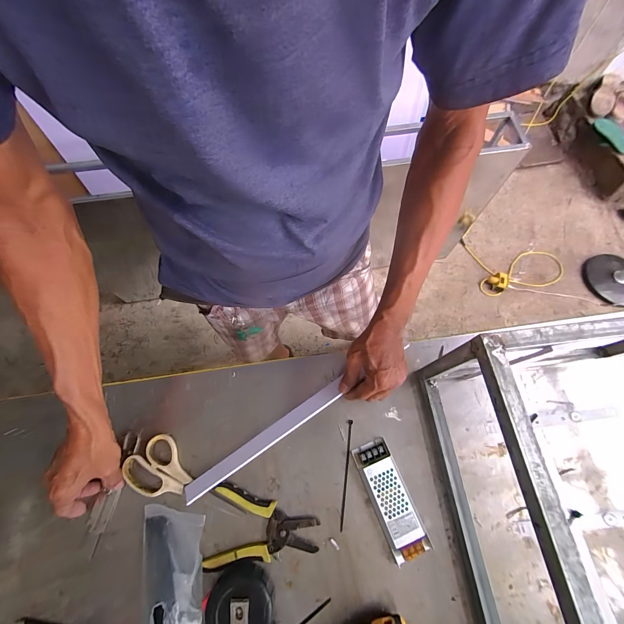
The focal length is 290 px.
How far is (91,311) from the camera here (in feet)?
1.17

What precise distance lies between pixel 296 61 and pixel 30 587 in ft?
2.16

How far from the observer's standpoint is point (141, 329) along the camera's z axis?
1309mm

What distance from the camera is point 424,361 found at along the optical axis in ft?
1.63

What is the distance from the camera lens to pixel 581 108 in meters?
1.63

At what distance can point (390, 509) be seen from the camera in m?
0.40

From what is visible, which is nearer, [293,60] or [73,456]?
[293,60]

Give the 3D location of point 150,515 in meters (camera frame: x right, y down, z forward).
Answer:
(-0.225, 0.282, 0.408)

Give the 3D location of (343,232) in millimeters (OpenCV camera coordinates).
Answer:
(37, -93, 345)

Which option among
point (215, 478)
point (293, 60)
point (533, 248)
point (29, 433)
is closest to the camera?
point (293, 60)

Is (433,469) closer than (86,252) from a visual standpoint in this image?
No

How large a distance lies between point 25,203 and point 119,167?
93 millimetres

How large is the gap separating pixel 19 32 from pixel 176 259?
212mm

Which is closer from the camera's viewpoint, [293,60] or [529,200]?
[293,60]

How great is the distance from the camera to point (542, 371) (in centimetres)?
49.9

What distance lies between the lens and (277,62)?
0.545ft

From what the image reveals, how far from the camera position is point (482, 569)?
0.37m

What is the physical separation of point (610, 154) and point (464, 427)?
1.90 metres

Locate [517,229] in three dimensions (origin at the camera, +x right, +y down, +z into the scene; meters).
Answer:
(1.048, -0.423, 1.501)

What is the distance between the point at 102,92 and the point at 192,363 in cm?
122.5

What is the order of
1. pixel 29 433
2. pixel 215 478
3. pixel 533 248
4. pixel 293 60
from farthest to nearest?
1. pixel 533 248
2. pixel 29 433
3. pixel 215 478
4. pixel 293 60

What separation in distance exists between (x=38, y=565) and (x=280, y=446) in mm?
355

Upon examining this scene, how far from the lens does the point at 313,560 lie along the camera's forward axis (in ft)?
1.30
